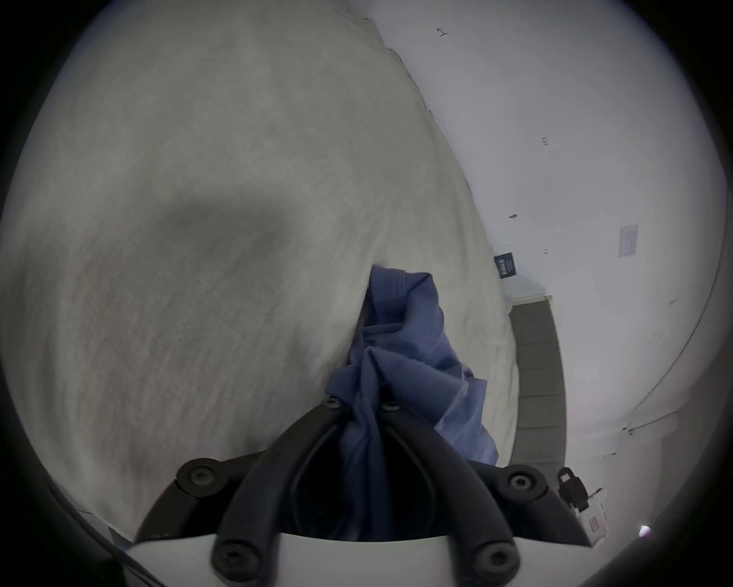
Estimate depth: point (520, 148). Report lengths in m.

0.681

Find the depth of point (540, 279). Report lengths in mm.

1094

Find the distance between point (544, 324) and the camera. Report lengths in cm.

97.4

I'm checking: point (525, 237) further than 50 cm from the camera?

yes

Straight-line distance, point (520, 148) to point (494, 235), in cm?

49.8

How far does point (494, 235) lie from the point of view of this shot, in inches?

41.1

